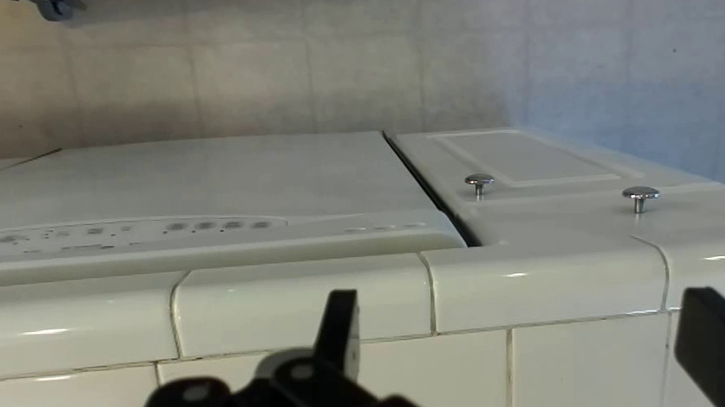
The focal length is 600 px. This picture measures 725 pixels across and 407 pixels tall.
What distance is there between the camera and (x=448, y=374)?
0.390 m

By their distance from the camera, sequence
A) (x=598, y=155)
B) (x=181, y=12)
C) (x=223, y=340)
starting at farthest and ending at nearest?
(x=181, y=12) > (x=598, y=155) > (x=223, y=340)

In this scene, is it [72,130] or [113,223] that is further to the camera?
[72,130]

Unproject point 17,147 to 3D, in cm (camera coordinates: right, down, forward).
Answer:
(-69.0, -11.1, 127.3)

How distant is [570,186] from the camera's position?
2.103 feet

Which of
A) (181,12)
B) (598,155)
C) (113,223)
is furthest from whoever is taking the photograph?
(181,12)

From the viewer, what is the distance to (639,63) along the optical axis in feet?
4.353

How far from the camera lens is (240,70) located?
1260mm

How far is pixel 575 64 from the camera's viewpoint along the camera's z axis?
131.5 centimetres

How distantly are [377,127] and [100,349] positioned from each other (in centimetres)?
98.9

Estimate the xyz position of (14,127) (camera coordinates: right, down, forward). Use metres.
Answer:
(-0.691, -0.149, 1.264)

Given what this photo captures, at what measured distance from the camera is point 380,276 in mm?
378

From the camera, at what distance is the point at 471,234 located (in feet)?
1.629

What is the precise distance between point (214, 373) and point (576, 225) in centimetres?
30.5

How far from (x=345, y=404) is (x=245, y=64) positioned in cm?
122.1

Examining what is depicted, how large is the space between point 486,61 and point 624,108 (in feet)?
1.141

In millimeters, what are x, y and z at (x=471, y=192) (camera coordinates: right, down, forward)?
(116, -11, 631)

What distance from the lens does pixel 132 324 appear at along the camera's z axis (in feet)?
1.201

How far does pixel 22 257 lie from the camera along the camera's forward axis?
45.4cm

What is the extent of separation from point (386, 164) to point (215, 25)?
2.051ft

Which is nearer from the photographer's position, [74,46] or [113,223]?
[113,223]

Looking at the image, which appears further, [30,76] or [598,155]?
[30,76]

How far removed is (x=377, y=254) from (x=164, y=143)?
857mm
